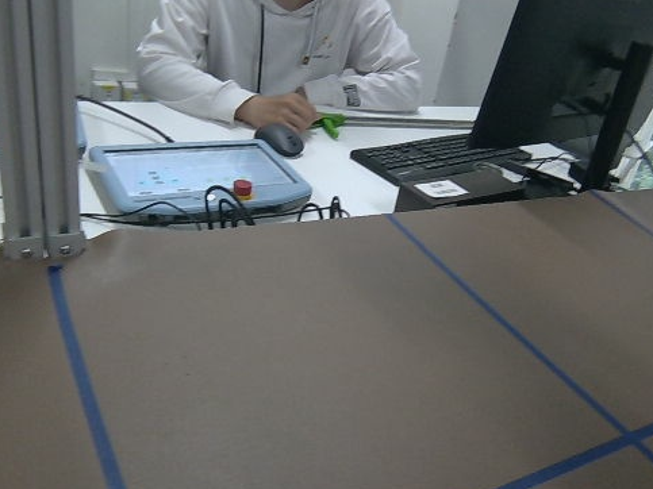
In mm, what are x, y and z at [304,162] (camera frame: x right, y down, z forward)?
(-40, -153, 1180)

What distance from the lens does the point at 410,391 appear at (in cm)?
52.6

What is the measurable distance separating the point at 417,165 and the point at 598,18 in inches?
15.92

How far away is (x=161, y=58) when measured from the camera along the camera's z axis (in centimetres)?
132.0

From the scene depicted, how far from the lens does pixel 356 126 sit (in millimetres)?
1415

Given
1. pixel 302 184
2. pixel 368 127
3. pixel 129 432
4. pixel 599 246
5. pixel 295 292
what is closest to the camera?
pixel 129 432

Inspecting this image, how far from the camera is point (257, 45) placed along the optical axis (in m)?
1.378

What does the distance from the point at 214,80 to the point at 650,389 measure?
3.337 ft

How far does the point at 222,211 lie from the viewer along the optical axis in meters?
0.823

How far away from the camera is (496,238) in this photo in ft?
2.645

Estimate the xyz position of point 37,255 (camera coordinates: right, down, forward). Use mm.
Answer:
(-265, 11, 590)

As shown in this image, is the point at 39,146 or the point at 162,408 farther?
the point at 39,146

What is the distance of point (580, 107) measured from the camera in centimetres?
108.9

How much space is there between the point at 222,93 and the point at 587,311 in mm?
863

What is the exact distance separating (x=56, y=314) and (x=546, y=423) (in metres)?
0.422

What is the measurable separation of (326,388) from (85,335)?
0.200 meters

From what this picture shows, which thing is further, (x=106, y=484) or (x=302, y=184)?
(x=302, y=184)

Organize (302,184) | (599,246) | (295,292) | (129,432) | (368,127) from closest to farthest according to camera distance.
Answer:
(129,432) < (295,292) < (599,246) < (302,184) < (368,127)

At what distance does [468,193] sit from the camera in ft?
3.333

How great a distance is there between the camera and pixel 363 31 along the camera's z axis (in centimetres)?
144.6

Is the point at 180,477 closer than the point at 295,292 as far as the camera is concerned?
Yes

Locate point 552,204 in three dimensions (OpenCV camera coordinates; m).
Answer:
(0.343, -0.061, 0.937)

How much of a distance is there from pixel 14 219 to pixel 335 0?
1012 millimetres
